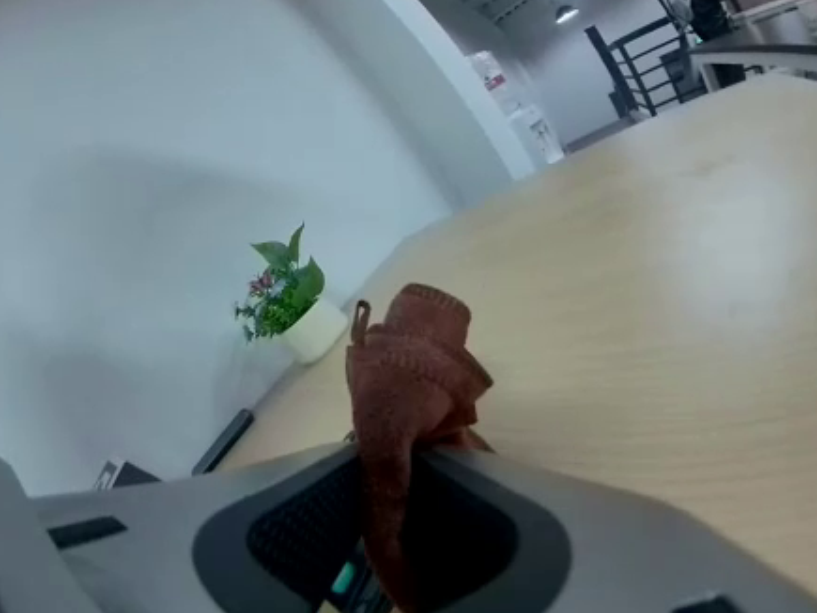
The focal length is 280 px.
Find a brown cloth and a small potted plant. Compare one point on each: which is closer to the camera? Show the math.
Brown cloth: at (417, 384), depth ~ 9.3 cm
Small potted plant: at (284, 303), depth ~ 45.9 cm
Compare the depths: 9.3 < 45.9
Closer to the camera: brown cloth
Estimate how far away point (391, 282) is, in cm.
57.3
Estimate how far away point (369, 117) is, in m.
0.96
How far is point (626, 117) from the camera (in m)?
3.20
